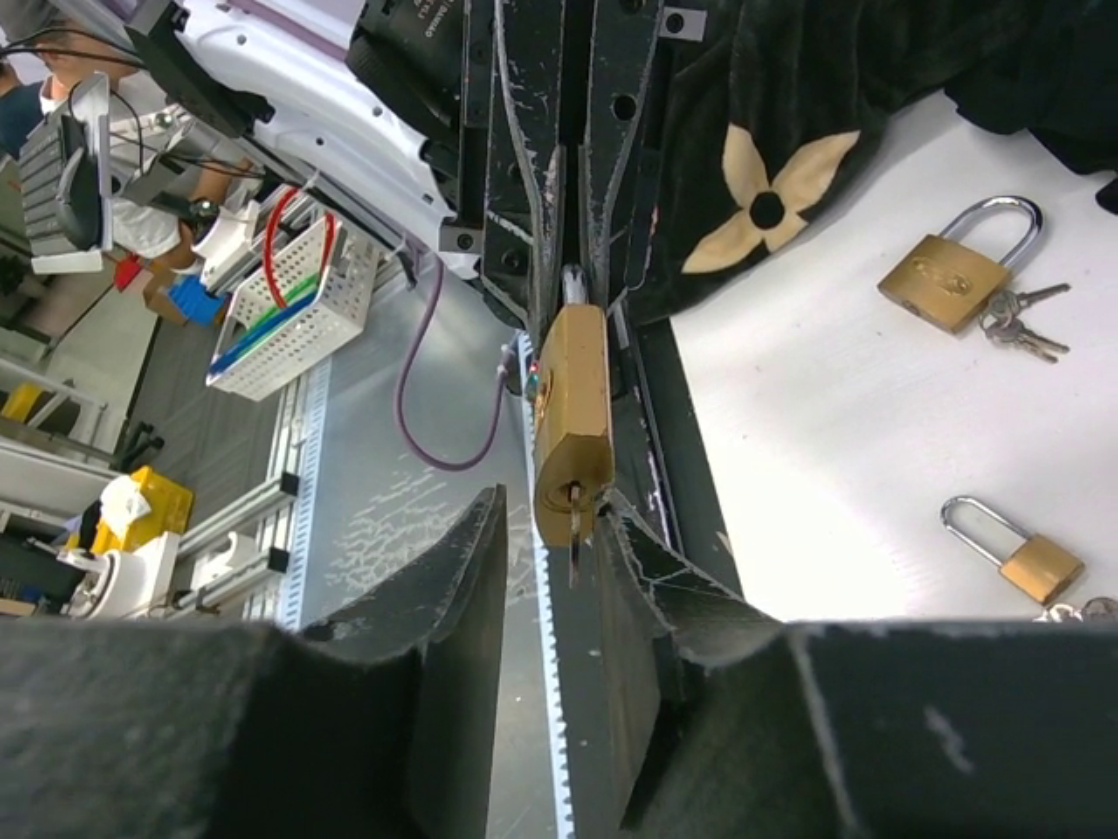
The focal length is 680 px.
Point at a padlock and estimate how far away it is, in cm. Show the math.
Position in the image: (945, 280)
Endpoints: (913, 313), (1027, 199)
Size in pixels = √((1027 - 913)² + (313 - 199)²) = 161 px
Real size ≈ 10.5 cm
Distance from the camera = focal length · real size / size in pixels = 680 · 10.5 / 161 = 44.3 cm
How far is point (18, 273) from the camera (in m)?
4.534
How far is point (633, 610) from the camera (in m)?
0.086
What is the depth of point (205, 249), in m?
1.397
